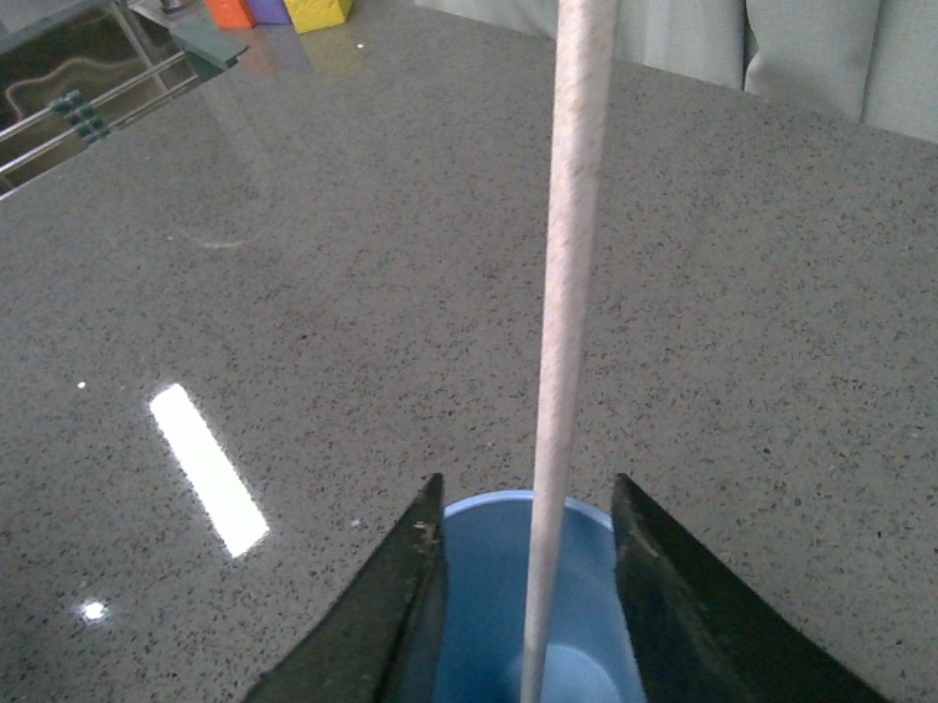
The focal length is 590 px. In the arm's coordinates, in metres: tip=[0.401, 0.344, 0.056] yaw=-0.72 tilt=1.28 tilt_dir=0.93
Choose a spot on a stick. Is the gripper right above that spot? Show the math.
Stick: at (564, 324)
Spot straight below the gripper: (587, 697)
Offset right in the picture: about 0.012 m (measured in the arm's xy plane; from this camera angle, the point appears left of the landing spot)
Offset up in the picture: about 0.004 m
Picture right, in the arm's axes = (cos(yaw), sin(yaw)) = (cos(-0.72), sin(-0.72)) = (0.752, -0.659)
Picture up, in the arm's axes = (-sin(yaw), cos(yaw)) = (0.659, 0.752)
Move = offset right * picture right + offset up * picture up = 0.012 * (0.752, -0.659) + 0.004 * (0.659, 0.752) = (0.012, -0.005) m
Target = tip + move = (0.401, 0.344) + (0.012, -0.005) = (0.413, 0.339) m
Length of the move = sqrt(0.012^2 + (-0.005)^2) = 0.013 m
Lined up (within 0.02 m)? 0.013 < 0.02, so yes
